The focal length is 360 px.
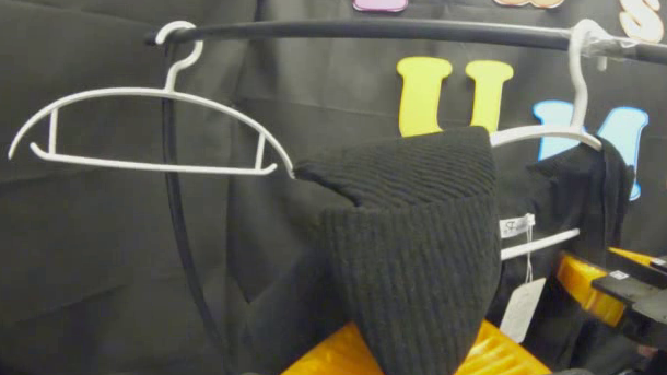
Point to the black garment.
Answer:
(413, 250)

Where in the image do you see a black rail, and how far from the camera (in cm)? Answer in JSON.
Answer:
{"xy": [478, 37], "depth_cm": 24.0}

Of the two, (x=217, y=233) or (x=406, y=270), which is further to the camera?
(x=217, y=233)

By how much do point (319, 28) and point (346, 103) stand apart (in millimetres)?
690

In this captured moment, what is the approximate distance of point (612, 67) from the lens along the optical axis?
70.3 centimetres

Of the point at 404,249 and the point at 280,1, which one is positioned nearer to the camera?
the point at 404,249

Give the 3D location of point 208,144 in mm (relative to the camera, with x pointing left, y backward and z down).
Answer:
(399, -1045, -134)

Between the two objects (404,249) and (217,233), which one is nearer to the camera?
(404,249)

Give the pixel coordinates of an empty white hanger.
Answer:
[150, 133]

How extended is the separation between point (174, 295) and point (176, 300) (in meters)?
0.020

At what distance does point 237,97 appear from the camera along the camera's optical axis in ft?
3.587

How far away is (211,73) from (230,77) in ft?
0.259

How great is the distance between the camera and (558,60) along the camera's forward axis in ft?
2.525

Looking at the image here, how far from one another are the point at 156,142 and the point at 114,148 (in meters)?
0.142

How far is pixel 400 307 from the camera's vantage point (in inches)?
3.54

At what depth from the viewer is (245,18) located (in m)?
1.079

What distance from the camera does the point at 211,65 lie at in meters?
0.986

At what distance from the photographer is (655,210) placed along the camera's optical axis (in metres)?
0.717

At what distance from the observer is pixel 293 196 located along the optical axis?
1.057 m

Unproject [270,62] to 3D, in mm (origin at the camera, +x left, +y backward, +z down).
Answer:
(219, -1050, -441)
